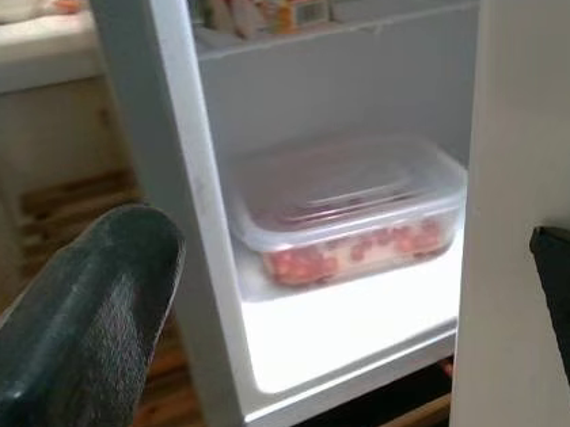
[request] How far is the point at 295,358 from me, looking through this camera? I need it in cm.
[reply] 37.8 cm
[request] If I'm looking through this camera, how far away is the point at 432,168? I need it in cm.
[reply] 44.9 cm
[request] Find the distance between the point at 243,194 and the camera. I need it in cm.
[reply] 44.2 cm
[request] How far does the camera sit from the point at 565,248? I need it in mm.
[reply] 89 mm
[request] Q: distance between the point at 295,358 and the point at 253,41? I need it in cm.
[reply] 21.1 cm
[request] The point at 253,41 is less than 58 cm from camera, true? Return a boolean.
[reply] true
